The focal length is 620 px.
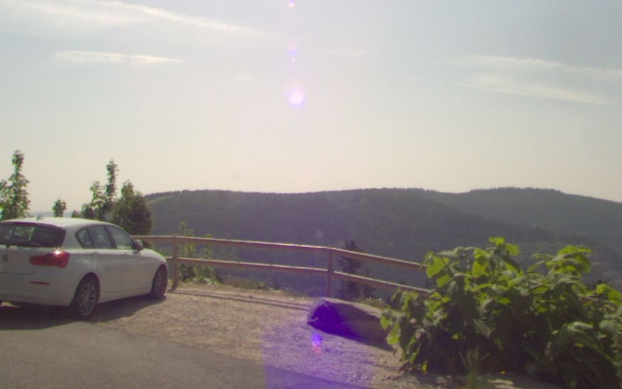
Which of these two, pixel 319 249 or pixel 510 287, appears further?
pixel 319 249

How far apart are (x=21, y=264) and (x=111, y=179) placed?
476 inches

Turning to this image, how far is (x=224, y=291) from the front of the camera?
12899 millimetres

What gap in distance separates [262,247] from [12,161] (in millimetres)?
14240

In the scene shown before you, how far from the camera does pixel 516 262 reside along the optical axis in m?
6.88

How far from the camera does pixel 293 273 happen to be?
12.7m

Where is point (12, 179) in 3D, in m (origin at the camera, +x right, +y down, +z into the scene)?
(-11.09, -0.56, 22.68)

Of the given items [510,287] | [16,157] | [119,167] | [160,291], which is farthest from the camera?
[16,157]

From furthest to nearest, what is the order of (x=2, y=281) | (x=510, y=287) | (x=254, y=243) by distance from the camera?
(x=254, y=243)
(x=2, y=281)
(x=510, y=287)

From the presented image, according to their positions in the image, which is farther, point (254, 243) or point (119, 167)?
point (119, 167)

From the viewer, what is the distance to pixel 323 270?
12.5 meters

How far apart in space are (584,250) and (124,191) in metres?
16.9

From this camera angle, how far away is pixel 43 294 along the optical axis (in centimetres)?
845

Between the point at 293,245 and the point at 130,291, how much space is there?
3.51 m

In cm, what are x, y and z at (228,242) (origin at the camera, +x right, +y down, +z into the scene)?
(-176, 97, 1303)

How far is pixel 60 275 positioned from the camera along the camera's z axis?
28.1ft

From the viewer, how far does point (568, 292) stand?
19.4 feet

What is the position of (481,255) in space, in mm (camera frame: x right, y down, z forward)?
(1810, 619, 6619)

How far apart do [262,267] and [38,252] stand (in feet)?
16.8

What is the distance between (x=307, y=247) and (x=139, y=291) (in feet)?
11.4

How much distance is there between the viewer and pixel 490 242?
22.9 feet

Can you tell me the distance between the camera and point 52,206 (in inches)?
876

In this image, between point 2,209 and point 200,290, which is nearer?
point 200,290
